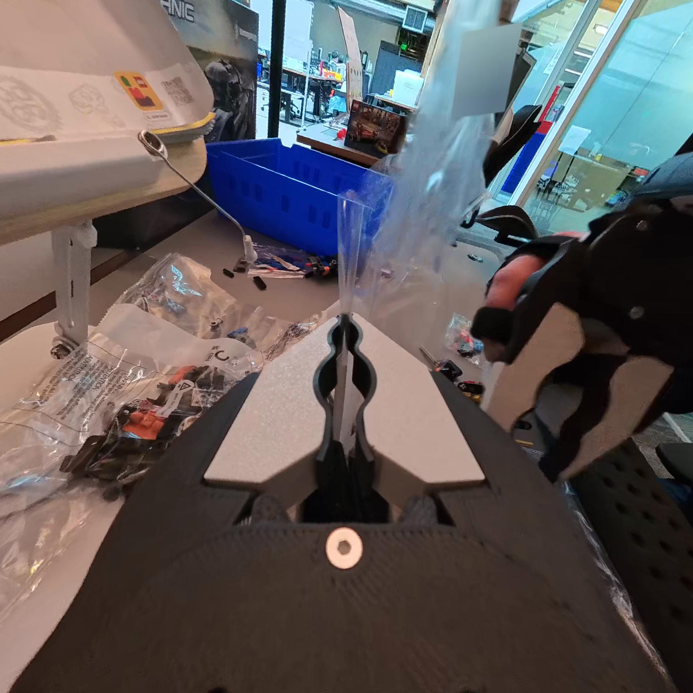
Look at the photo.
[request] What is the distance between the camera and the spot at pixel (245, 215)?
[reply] The spot at pixel (245, 215) lies at roughly 18.7 inches from the camera.
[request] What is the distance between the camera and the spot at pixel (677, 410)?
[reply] The spot at pixel (677, 410) lies at roughly 13.9 inches from the camera.
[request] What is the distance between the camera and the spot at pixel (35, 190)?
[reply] The spot at pixel (35, 190) lies at roughly 4.1 inches from the camera.
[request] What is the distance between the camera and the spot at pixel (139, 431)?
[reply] The spot at pixel (139, 431) lies at roughly 7.8 inches from the camera.
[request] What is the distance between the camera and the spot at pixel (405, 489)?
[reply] The spot at pixel (405, 489) lies at roughly 2.6 inches from the camera.
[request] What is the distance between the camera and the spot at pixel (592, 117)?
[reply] The spot at pixel (592, 117) lies at roughly 122.6 inches from the camera.
